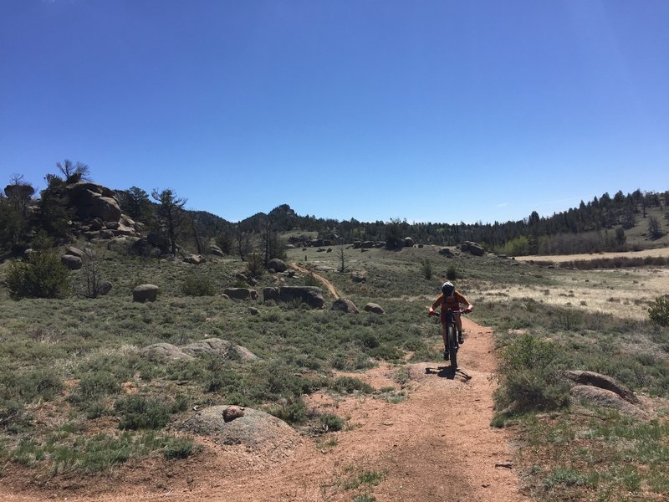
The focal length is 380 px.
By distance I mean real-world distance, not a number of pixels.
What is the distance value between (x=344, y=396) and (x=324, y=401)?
2.27 ft

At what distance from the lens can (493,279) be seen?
6197 centimetres

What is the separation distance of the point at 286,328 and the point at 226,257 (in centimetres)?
5389

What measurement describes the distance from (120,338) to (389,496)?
11.7 metres

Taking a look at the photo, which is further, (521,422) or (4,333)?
(4,333)

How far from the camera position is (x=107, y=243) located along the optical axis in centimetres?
5025

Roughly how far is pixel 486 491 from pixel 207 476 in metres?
3.78

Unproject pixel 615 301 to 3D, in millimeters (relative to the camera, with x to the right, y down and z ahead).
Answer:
(27323, 4912, 36938)

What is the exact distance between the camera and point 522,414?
7.10 m

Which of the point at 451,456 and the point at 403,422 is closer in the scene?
the point at 451,456

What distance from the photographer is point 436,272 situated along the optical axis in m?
64.4

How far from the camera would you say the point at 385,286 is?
164 ft

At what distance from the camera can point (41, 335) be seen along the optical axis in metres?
12.4

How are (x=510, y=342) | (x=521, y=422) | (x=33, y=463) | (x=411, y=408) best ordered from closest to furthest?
(x=33, y=463) < (x=521, y=422) < (x=411, y=408) < (x=510, y=342)

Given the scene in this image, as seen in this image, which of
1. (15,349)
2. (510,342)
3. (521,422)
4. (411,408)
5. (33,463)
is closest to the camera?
(33,463)

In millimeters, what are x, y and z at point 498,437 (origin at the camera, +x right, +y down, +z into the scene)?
(2806, 3177, 6496)

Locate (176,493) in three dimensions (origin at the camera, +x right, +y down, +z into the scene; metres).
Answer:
(-2.09, 3.21, 5.05)

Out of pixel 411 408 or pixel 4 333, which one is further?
pixel 4 333

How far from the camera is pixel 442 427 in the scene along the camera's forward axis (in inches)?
279

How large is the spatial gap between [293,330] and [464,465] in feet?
41.0

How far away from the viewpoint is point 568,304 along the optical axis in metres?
35.0

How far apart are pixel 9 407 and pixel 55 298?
23.3 m

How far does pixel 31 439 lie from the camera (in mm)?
5906
